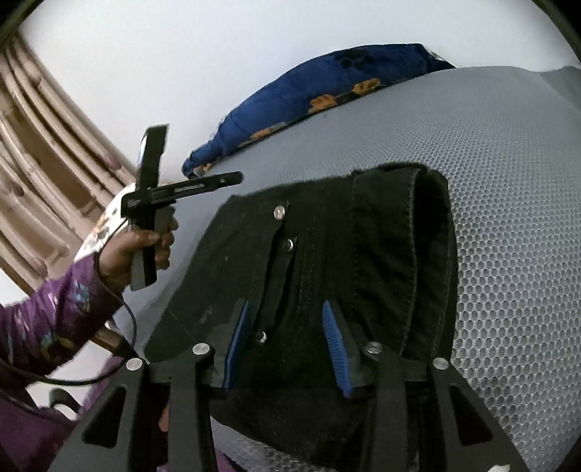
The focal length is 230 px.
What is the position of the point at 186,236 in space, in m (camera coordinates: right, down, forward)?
(-0.208, -0.001, 0.429)

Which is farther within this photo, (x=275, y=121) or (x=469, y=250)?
(x=275, y=121)

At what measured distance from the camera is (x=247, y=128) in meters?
0.54

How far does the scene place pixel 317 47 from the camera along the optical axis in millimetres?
401

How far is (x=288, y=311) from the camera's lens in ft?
0.41

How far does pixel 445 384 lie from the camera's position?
0.05 metres

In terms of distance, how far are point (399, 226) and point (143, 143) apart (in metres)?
0.29

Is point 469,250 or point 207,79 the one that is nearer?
point 469,250

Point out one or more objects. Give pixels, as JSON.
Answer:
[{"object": "purple sleeve", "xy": [37, 320]}, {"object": "grey honeycomb mat", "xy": [513, 178]}]

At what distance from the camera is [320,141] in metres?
0.35

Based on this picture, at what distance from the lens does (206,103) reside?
2.084 feet

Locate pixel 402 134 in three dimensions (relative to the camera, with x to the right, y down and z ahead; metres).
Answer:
(0.138, -0.126, 0.240)

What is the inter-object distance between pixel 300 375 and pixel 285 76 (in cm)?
55.9

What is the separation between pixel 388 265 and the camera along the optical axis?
10.5cm

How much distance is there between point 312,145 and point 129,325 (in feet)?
1.57

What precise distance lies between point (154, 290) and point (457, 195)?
45.8 centimetres

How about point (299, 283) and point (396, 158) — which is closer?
point (299, 283)

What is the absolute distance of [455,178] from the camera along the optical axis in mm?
158
